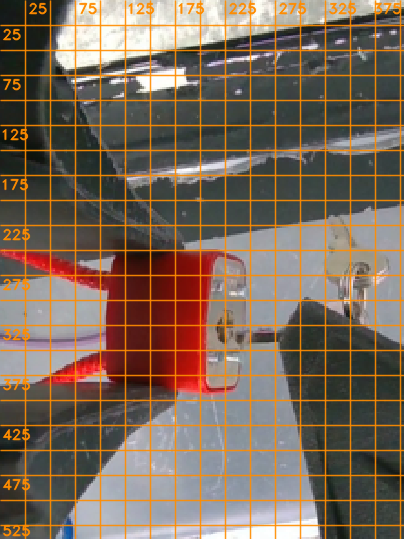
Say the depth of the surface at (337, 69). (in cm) 36.9
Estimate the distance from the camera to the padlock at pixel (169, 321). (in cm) 13.1
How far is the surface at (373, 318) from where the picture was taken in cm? 46.6
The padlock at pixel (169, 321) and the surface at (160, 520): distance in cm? 55.5
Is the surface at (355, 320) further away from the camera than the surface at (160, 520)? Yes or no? no
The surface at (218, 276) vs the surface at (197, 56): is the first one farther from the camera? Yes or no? no
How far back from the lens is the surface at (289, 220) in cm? 41.7
